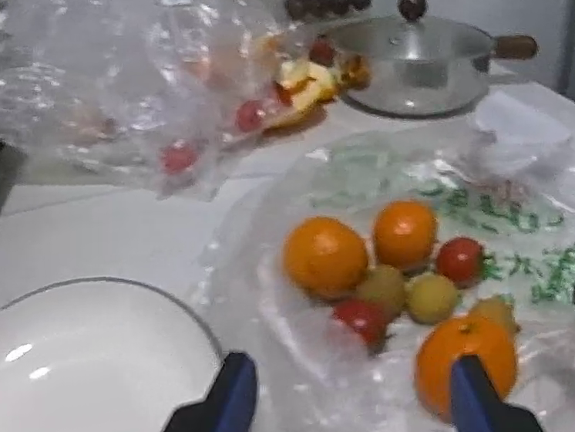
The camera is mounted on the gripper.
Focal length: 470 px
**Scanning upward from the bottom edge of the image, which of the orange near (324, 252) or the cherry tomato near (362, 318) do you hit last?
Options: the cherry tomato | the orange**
the orange

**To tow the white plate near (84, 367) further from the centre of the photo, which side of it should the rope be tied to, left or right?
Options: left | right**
left

